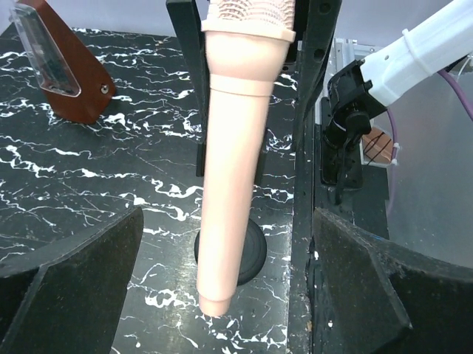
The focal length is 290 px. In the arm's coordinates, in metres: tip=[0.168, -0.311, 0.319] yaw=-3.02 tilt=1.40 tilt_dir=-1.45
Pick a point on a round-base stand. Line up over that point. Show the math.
Round-base stand: pixel (255, 248)
Where the gripper would land: (226, 244)
Error right in the image ~ 0.044 m
Error up in the image ~ 0.068 m
Image right, in the arm's axes = (cos(yaw), sin(yaw)) = (cos(-3.02), sin(-3.02)) = (-0.993, -0.121)
Image up, in the arm's axes = (-sin(yaw), cos(yaw)) = (0.121, -0.993)
Move = error right * image right + error up * image up = 0.044 * (-0.993, -0.121) + 0.068 * (0.121, -0.993) = (-0.035, -0.073) m
New position = tip + move = (0.168, -0.311) + (-0.035, -0.073) = (0.133, -0.384) m
Length of the move = sqrt((-0.035)**2 + (-0.073)**2) = 0.081 m
Lined up already (within 0.02 m)? 0.081 >= 0.02, so no
